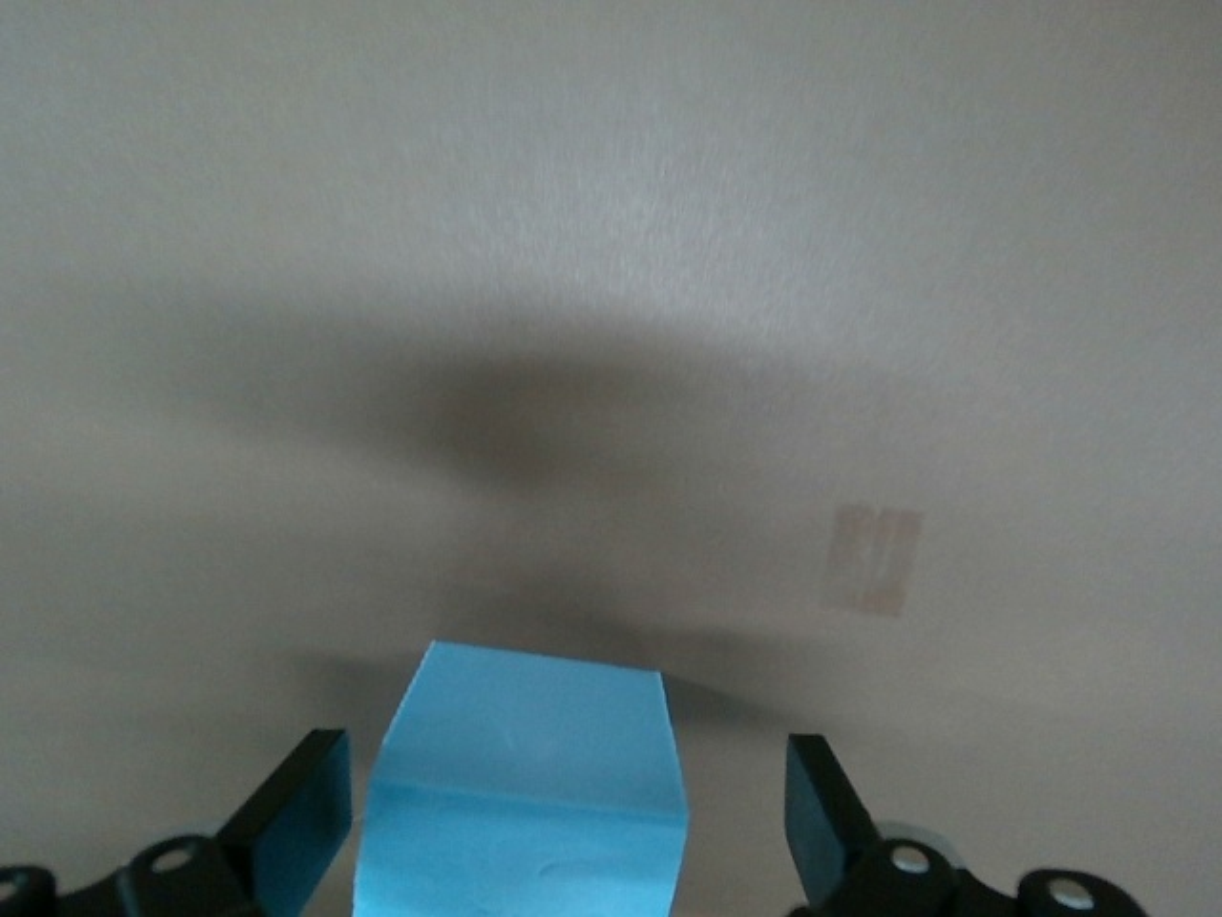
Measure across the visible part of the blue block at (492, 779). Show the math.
Actual size ≈ 6.2 cm
Edges: (371, 779), (680, 779)
Apparent size = 680 − 371 = 309 px
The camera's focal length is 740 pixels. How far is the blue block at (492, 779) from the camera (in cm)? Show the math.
Distance = focal length × actual size ÷ apparent size = 740 × 6.2 ÷ 309 = 14.8 cm
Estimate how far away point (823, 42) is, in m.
0.16
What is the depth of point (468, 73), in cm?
15.9
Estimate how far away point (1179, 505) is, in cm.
18.6
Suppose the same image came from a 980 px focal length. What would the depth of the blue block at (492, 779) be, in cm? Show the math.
Distance = focal length × actual size ÷ apparent size = 980 × 6.2 ÷ 309 = 19.7 cm
